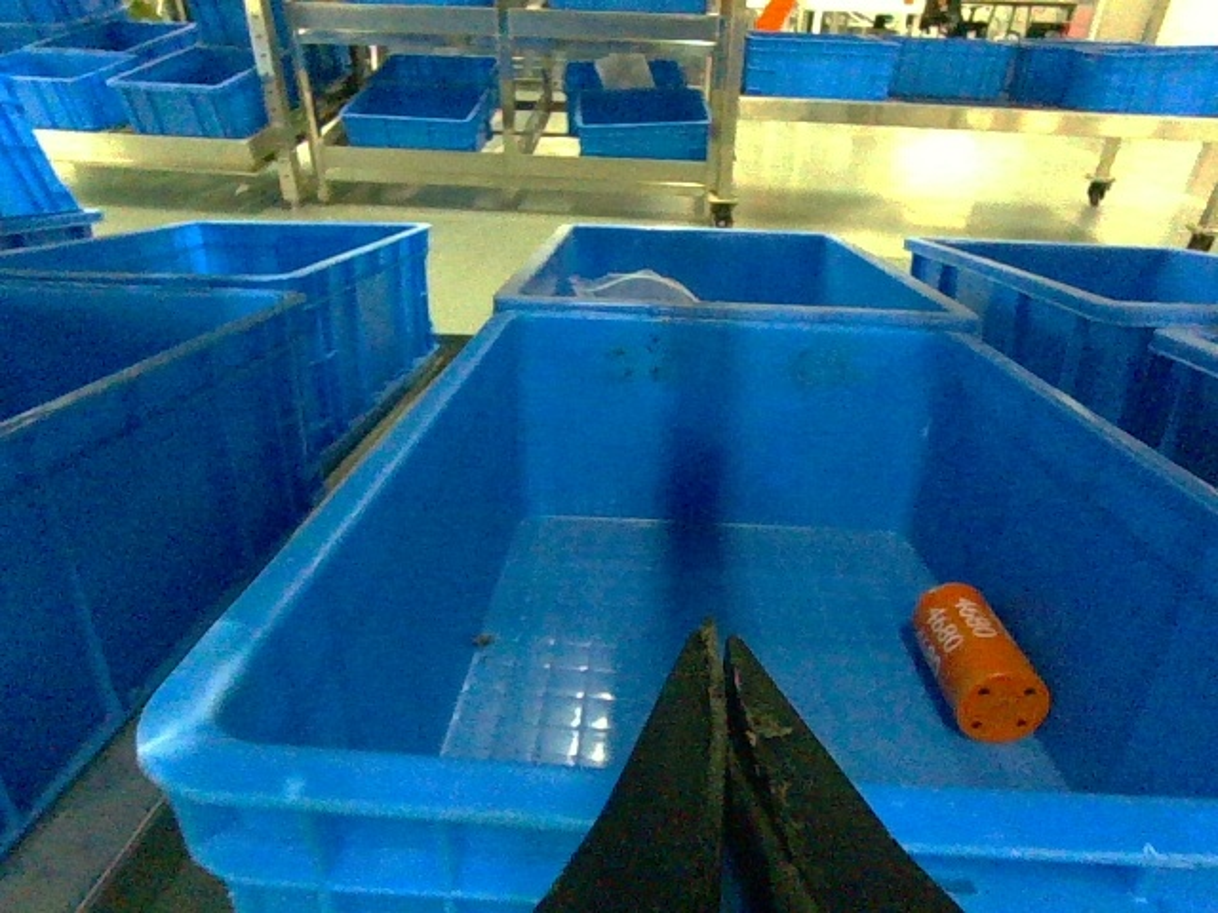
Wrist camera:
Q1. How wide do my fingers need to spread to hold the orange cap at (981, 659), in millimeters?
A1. 44

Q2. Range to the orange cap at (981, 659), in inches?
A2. 15.0

